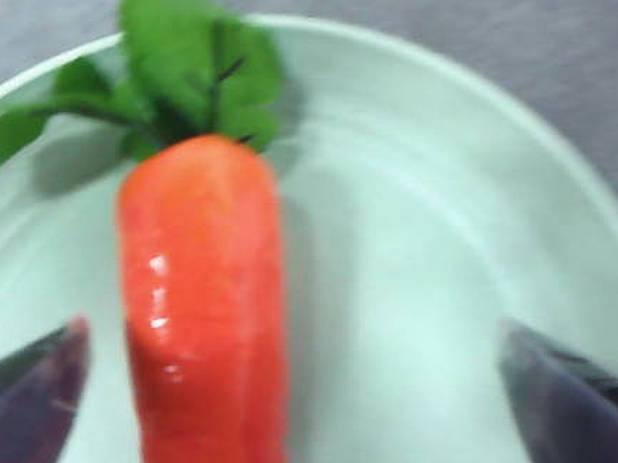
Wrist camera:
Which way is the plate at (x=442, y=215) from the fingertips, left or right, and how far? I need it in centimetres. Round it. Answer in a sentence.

The horizontal offset in the image from the tool tip to the plate at (x=442, y=215) is 4 cm right.

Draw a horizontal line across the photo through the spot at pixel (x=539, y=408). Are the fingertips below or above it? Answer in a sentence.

In the photo, the fingertips are above the spot at pixel (x=539, y=408).

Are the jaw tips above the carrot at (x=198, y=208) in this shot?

No.

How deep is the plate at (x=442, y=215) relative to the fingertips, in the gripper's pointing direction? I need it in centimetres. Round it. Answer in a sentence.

The approach-axis offset between the TCP and the plate at (x=442, y=215) is 6 cm.

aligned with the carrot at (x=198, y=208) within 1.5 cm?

No.

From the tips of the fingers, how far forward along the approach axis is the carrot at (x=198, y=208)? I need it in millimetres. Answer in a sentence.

In the pointing direction, the distance still to close between the jaws and the carrot at (x=198, y=208) is 14 mm.

